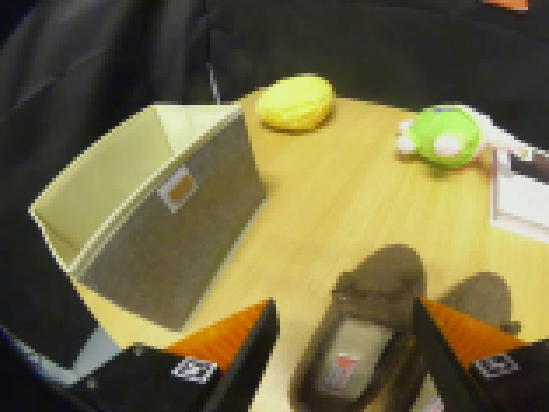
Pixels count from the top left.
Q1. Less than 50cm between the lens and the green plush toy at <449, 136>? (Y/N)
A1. Y.

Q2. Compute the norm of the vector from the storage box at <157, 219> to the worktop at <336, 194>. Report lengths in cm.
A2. 27.6cm.

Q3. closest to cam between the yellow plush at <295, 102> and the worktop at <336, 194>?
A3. The worktop.

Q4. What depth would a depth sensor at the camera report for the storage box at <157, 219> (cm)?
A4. 22.6cm.

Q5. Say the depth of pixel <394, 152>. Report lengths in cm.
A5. 45.5cm.

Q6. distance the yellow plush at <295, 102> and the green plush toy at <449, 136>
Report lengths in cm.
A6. 30.2cm.

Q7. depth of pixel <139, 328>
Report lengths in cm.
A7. 29.1cm.

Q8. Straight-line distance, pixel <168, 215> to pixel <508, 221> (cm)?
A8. 42.8cm.

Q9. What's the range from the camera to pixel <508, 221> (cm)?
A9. 27.1cm.

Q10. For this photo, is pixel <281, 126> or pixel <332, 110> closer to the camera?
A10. Pixel <281, 126>.

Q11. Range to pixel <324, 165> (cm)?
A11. 46.5cm.

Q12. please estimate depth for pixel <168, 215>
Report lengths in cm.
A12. 23.8cm.

